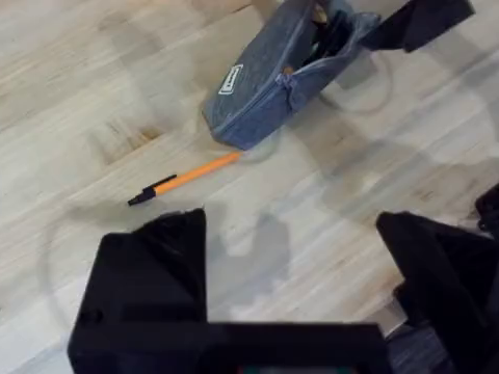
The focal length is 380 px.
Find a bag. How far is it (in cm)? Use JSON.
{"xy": [315, 35], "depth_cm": 45.7}
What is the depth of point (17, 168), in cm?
42.1
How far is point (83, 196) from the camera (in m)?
0.430
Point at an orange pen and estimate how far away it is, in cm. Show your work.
Pixel: (172, 182)
Edge pixels: (128, 202), (239, 152)
Apparent span = √((239 − 128)² + (202 − 152)²) = 122 px
Real span ≈ 14.6 cm
Distance from the camera = focal length × real span / apparent span = 380 × 14.6 / 122 = 45.5 cm
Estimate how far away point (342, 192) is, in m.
0.484
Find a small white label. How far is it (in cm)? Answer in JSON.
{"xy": [229, 83], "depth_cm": 42.7}
